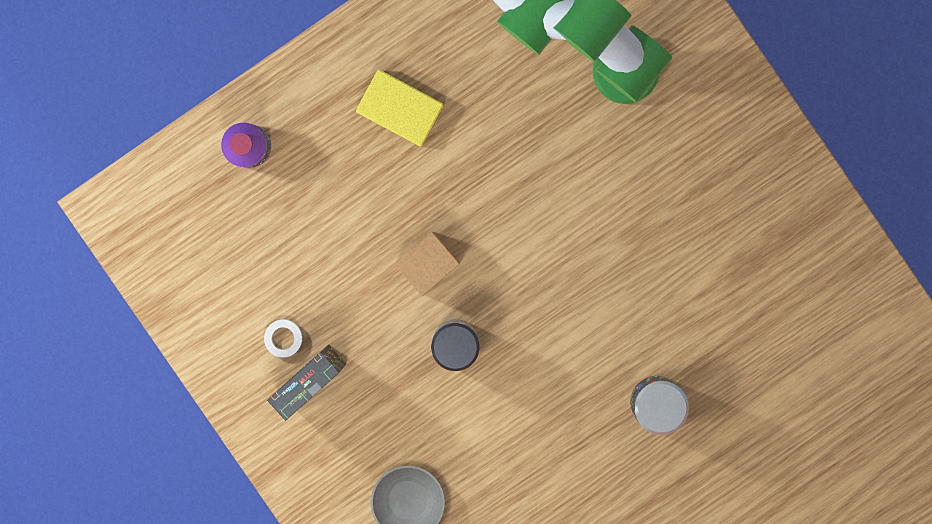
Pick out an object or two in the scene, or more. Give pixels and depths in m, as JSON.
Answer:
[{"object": "box", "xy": [427, 263], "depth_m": 3.519}]

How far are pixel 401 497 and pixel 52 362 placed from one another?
39.69 inches

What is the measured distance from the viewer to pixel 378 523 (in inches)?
140.45

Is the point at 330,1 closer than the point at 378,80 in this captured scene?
No

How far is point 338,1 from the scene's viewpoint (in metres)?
4.36

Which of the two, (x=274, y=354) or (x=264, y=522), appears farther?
(x=264, y=522)

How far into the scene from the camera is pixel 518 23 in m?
3.28

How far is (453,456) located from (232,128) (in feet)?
1.83

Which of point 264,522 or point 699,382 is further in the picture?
point 264,522

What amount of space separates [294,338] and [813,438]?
0.74m

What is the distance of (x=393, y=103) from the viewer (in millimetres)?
3554

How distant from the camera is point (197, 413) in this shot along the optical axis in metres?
4.38

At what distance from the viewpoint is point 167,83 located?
14.321ft

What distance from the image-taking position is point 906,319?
3.59 meters

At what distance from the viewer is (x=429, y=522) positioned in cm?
358.2

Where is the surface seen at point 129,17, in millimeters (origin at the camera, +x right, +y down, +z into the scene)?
(-575, -417, 4363)

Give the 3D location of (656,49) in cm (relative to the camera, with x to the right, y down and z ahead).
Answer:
(25.0, -27.9, 335.3)

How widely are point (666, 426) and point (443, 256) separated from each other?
0.39 meters
